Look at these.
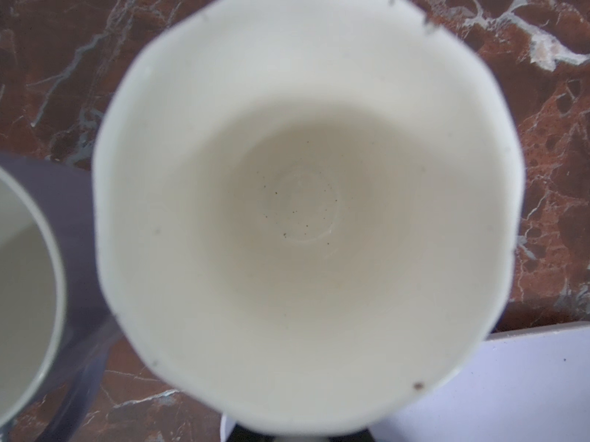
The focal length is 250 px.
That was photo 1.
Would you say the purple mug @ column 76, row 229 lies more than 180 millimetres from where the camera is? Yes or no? no
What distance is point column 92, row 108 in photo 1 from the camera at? 159 millimetres
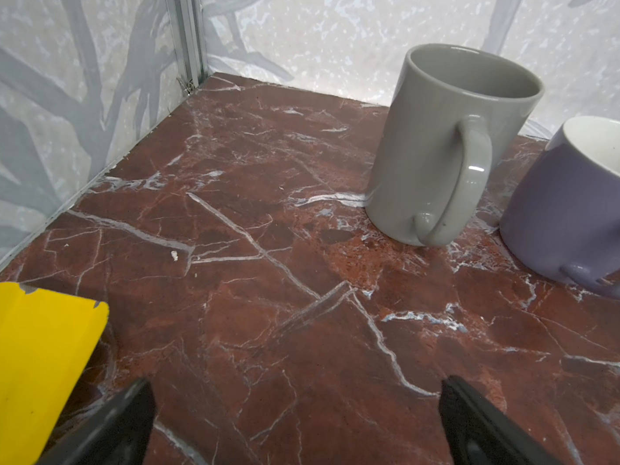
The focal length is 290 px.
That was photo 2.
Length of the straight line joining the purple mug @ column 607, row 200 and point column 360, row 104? 273 millimetres
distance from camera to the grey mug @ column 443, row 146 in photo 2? 178 millimetres
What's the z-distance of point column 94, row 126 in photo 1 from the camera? 160 millimetres
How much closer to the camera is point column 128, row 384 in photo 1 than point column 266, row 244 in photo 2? 58 millimetres
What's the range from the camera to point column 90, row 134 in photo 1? 160 millimetres
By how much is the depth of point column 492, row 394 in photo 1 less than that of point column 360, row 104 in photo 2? 226 millimetres
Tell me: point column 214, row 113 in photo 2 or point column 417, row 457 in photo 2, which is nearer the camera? point column 417, row 457 in photo 2
